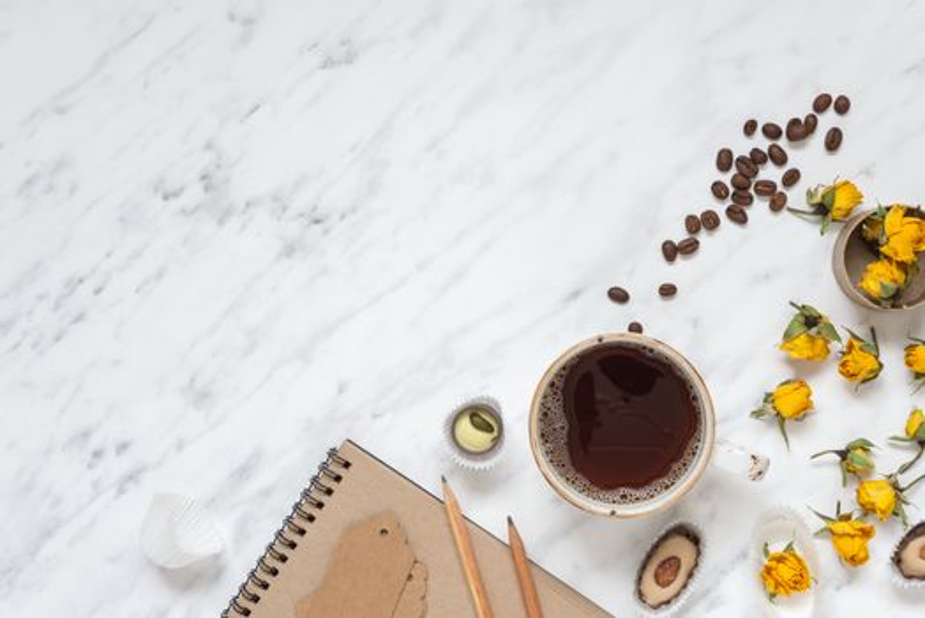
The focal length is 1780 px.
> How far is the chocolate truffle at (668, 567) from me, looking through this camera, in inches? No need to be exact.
Roughly 33 inches.
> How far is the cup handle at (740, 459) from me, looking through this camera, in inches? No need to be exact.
Roughly 32 inches.
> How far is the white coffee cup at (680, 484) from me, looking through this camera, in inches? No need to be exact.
Roughly 32 inches.
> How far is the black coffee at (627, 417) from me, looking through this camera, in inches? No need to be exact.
Roughly 33 inches.
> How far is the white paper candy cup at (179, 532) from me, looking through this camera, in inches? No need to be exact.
Roughly 34 inches.
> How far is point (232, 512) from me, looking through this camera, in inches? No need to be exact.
Roughly 34 inches.
